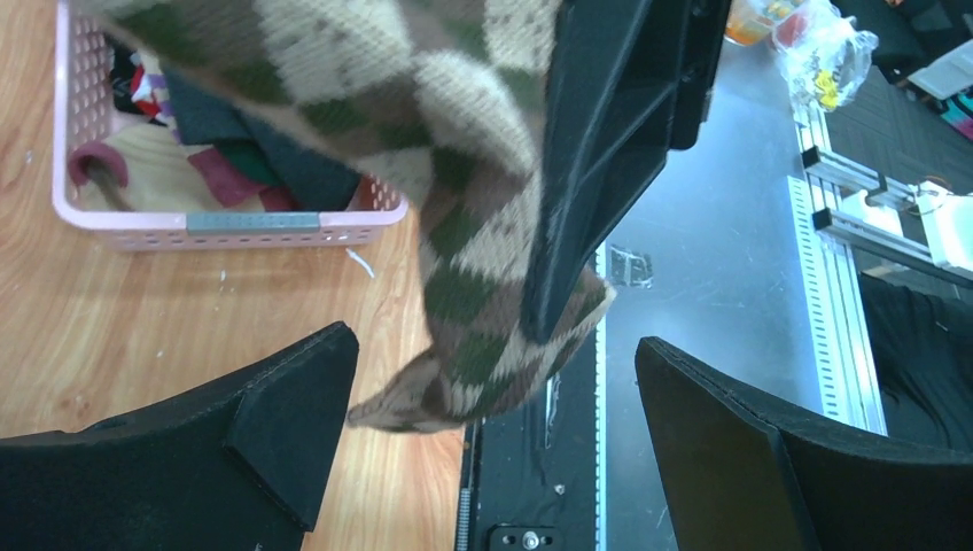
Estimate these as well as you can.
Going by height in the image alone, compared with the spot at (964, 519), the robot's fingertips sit higher.
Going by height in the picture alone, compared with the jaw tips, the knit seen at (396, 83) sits higher.
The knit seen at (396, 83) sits 88 millimeters from the gripper's fingertips.
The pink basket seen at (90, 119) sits 353 millimeters from the gripper's fingertips.
